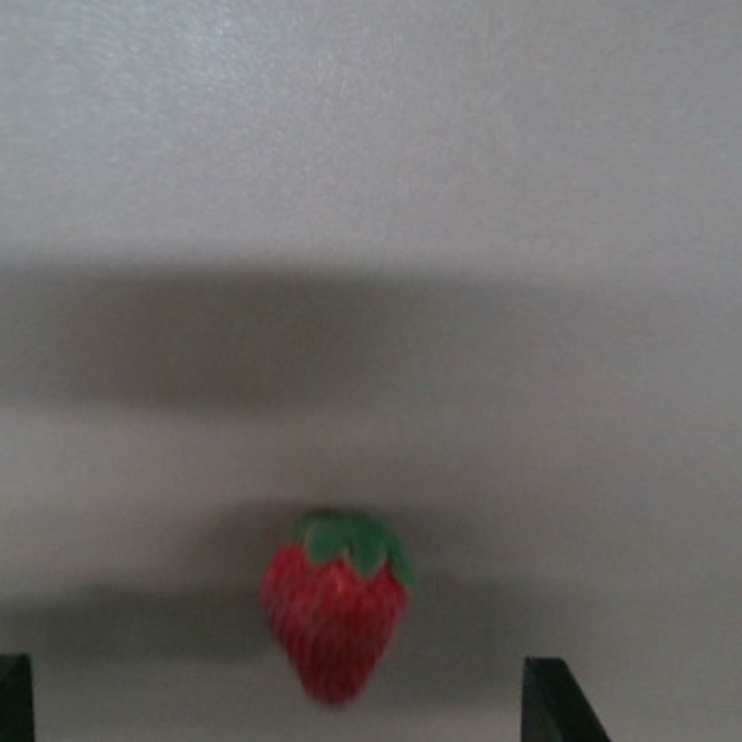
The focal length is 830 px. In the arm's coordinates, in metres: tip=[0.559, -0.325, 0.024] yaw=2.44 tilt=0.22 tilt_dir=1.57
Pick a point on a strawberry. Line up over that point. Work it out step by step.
Strawberry: pixel (336, 586)
Spot straight below the gripper: (273, 633)
Error right in the image ≈ 0.013 m
Error up in the image ≈ 0.012 m
Image right, in the arm's axes = (cos(yaw), sin(yaw)) = (cos(2.44), sin(2.44)) = (-0.764, 0.645)
Image up, in the arm's axes = (-sin(yaw), cos(yaw)) = (-0.645, -0.764)
Move = error right × image right + error up × image up = 0.013 × (-0.764, 0.645) + 0.012 × (-0.645, -0.764) = (-0.018, -0.001) m
Goal = tip + move = (0.559, -0.325) + (-0.018, -0.001) = (0.541, -0.326) m
Distance to move = √((-0.018)² + (-0.001)²) = 0.018 m
Lined up already (within 0.02 m)? 0.018 < 0.02, so yes
